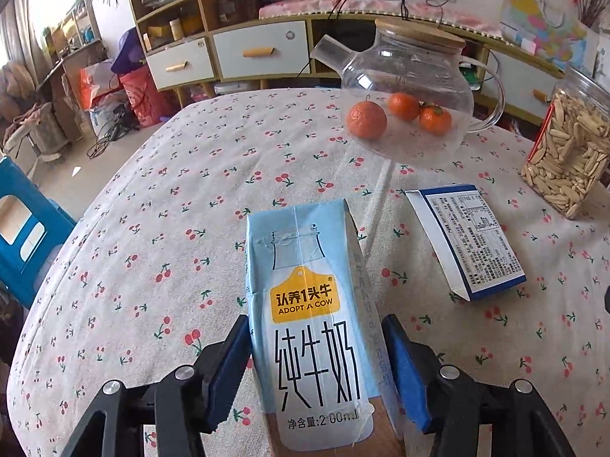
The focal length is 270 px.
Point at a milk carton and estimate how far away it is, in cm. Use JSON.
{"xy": [328, 395], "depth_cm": 8.3}
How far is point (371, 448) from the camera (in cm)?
7.1
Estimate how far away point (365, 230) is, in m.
0.189
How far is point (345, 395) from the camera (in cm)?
8.3
